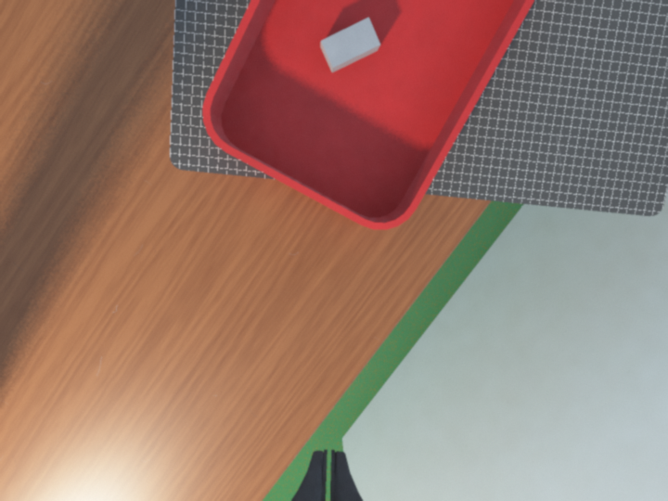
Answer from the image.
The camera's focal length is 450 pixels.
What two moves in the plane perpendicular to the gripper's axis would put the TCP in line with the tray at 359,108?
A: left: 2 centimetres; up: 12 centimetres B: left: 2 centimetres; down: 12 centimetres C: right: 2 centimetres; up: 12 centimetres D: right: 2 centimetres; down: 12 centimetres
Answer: C
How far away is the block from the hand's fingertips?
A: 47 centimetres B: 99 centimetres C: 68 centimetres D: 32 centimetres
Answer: D
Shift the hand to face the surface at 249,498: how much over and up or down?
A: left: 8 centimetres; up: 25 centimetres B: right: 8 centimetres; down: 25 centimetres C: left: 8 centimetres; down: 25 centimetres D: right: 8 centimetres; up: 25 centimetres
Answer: C
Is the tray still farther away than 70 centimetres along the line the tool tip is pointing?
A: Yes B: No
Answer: B
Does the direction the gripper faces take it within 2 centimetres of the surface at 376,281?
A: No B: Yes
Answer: A
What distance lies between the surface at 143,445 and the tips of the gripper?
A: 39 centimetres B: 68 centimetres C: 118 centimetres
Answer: A
